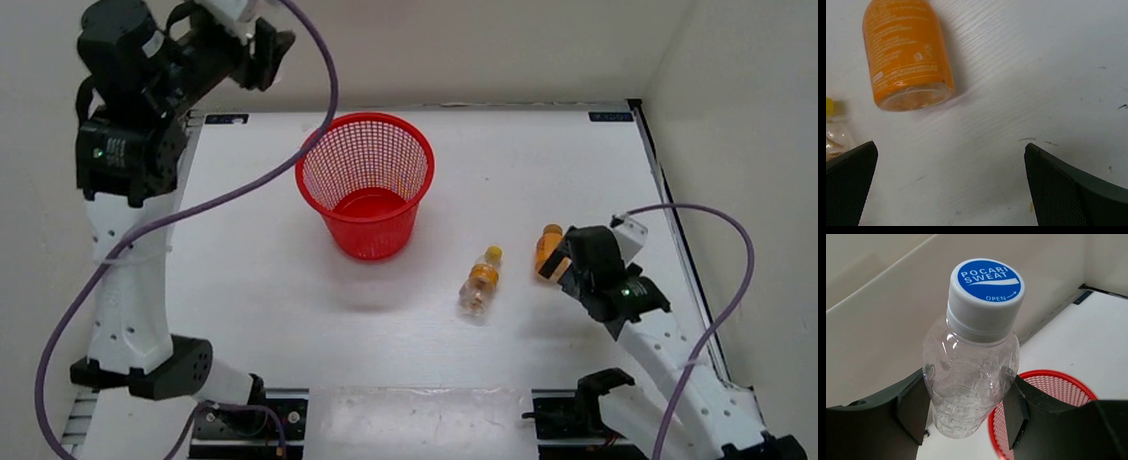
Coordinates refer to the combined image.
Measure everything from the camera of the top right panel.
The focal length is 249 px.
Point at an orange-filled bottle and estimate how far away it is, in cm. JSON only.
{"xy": [903, 40], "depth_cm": 17.2}
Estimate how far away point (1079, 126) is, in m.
0.217
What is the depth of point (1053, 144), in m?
0.224
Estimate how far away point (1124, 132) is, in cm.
21.1
